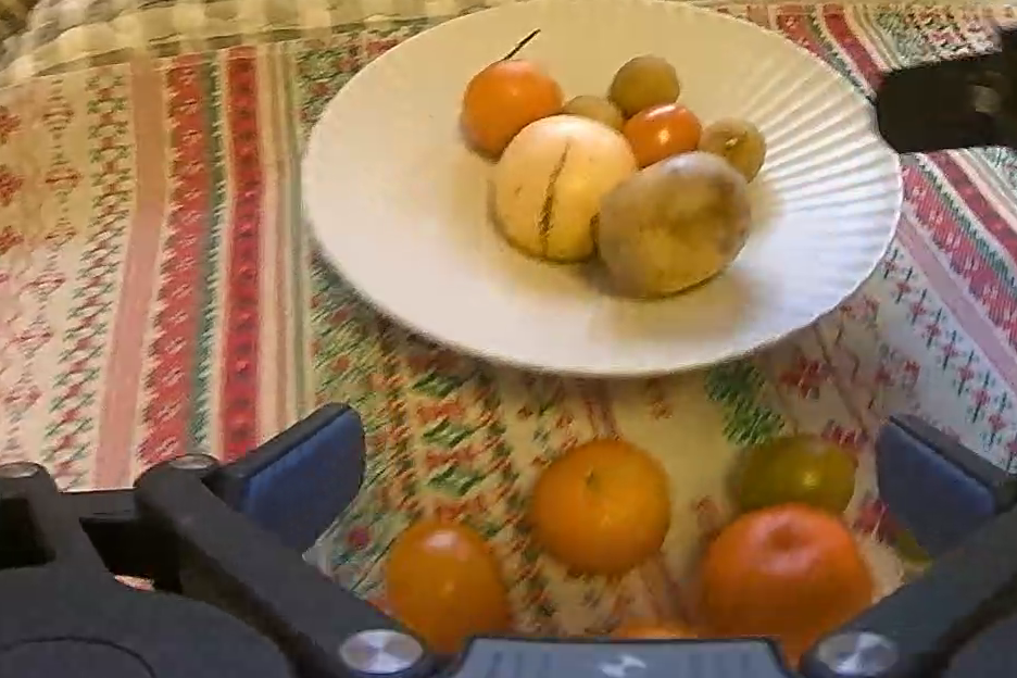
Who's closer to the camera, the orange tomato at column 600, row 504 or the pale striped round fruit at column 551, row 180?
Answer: the orange tomato
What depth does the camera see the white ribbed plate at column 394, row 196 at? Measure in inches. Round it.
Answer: approximately 11 inches
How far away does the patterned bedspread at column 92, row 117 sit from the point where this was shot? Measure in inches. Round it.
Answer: approximately 12 inches
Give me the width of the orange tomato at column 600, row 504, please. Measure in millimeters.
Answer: approximately 38 millimeters
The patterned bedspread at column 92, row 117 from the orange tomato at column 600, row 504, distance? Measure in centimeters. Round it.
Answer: approximately 29 centimeters
